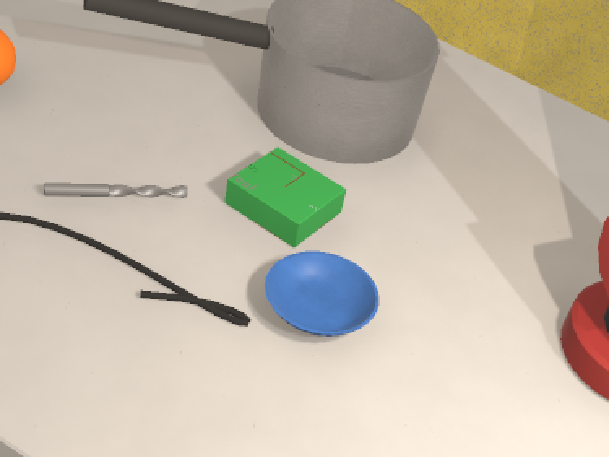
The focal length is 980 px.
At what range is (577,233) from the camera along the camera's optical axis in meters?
0.951

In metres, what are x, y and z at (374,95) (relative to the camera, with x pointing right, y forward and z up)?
(0.065, 0.921, 0.121)

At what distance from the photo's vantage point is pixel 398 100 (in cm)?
93.7

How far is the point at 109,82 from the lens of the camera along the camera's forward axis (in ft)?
3.309

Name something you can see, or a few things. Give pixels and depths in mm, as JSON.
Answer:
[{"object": "bowl", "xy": [322, 293], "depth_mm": 827}]

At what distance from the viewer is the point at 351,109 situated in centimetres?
93.0

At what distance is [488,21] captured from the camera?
1.247 metres

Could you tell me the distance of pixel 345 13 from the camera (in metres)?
1.051

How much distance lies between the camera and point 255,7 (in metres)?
1.164

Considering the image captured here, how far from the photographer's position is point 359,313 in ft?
2.659
